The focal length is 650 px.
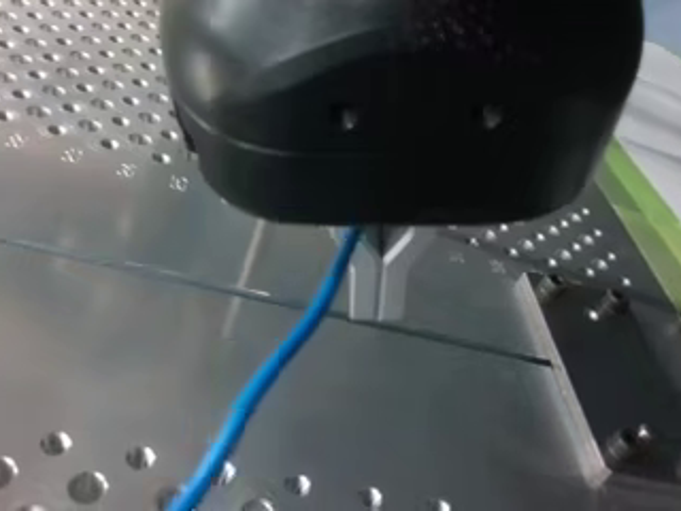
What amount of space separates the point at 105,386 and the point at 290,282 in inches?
3.09

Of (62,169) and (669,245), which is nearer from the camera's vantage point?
(62,169)

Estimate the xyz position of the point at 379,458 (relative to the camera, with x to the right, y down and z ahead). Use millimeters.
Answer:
(11, 57, 181)

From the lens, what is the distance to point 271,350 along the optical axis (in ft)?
0.655

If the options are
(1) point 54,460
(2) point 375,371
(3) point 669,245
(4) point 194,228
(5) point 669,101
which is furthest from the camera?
(5) point 669,101

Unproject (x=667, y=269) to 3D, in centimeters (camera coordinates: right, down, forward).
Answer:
(16.8, 0.7, 33.6)

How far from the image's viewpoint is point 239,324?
203 mm

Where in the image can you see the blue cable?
[281,356]

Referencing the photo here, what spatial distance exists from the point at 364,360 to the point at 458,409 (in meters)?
0.034

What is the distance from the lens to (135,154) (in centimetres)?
25.9

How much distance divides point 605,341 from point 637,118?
1.244 feet

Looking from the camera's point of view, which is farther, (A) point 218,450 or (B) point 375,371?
(B) point 375,371

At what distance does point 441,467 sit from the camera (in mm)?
186

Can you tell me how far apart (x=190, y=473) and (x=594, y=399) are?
0.143 m

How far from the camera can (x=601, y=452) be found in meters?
0.207

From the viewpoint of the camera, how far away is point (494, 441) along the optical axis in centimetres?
20.1

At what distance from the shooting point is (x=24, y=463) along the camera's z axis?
0.146 m

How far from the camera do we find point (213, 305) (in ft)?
0.677
